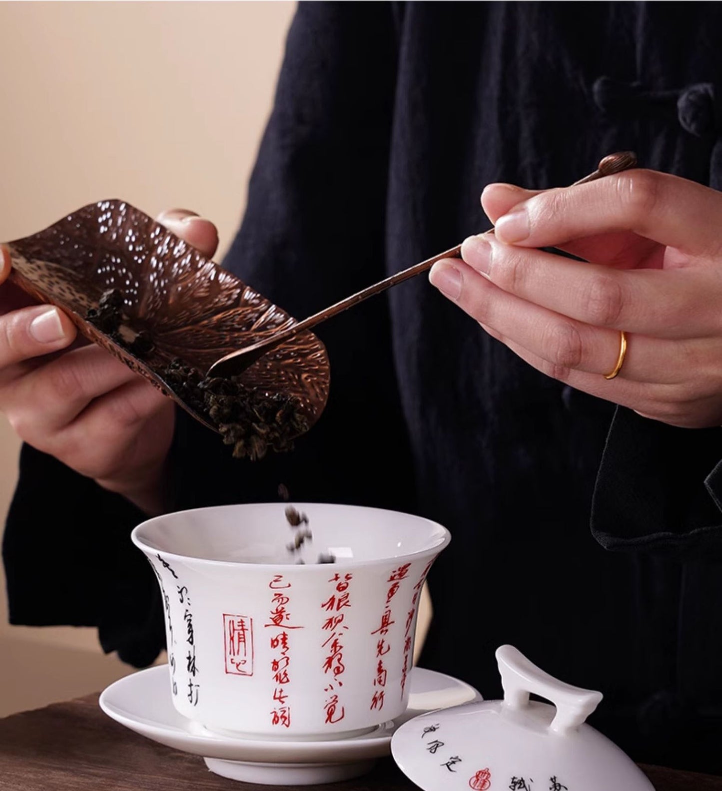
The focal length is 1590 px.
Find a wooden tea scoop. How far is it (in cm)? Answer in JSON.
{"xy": [329, 312], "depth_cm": 56.9}
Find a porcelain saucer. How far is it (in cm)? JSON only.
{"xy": [258, 754], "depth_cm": 50.6}
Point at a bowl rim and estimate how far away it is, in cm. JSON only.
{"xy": [292, 565], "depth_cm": 51.3}
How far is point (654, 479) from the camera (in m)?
0.572
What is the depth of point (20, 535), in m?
0.748
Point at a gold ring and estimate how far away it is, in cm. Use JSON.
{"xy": [620, 356], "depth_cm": 52.5}
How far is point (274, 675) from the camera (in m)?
0.516
